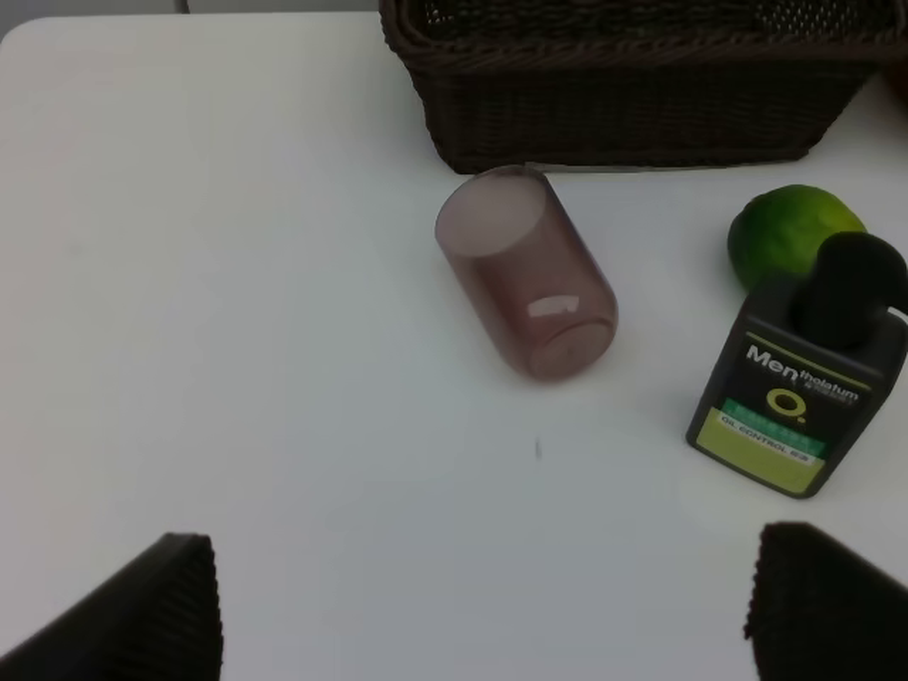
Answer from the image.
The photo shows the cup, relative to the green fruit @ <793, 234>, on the left.
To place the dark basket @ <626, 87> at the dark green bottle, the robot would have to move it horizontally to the right in the image.
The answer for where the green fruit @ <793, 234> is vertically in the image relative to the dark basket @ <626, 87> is down.
